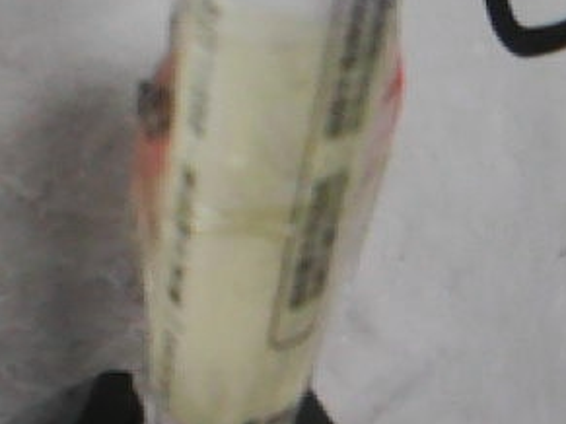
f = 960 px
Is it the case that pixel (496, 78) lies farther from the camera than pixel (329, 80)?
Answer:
yep
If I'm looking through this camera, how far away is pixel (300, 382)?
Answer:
92 millimetres from the camera.
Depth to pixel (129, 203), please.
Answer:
121 millimetres or so.
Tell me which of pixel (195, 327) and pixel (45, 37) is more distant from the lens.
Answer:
It would be pixel (45, 37).
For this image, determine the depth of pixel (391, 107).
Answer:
Around 134 millimetres.
